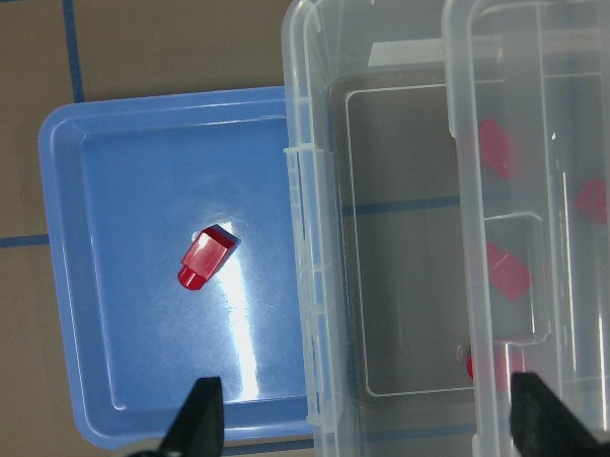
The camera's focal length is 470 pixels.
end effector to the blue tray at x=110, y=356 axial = 30.2 centimetres
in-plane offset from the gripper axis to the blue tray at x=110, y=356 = 23.4 centimetres left / 12.0 centimetres down
